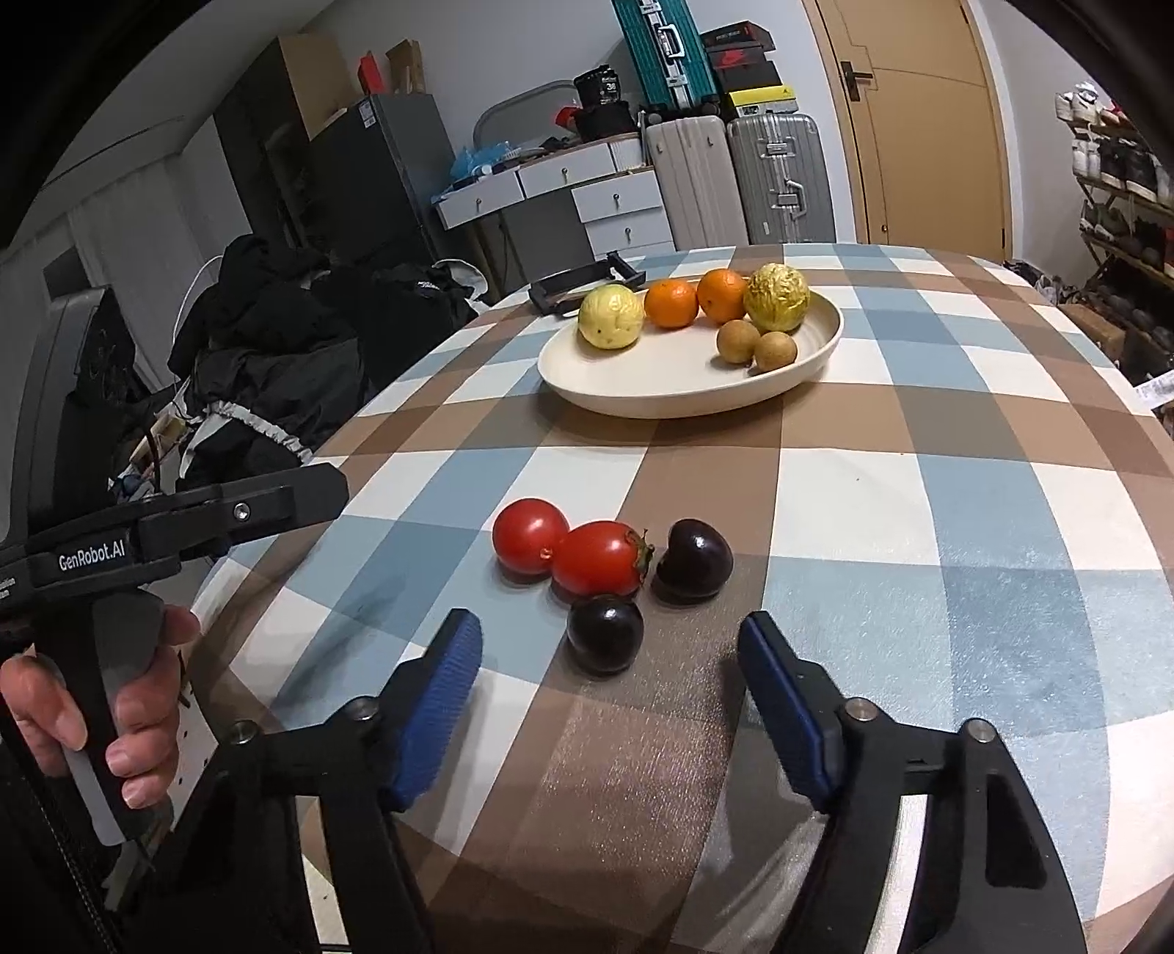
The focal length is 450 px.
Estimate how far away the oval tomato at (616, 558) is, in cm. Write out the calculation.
True span ~ 3.2 cm
Endpoints: (554, 558), (650, 558)
Apparent span = 650 - 554 = 96 px
Depth = focal length * true span / apparent span = 450 * 3.2 / 96 = 15.0 cm
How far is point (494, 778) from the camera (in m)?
0.118
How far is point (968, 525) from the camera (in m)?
0.132
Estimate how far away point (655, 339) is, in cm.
31.2
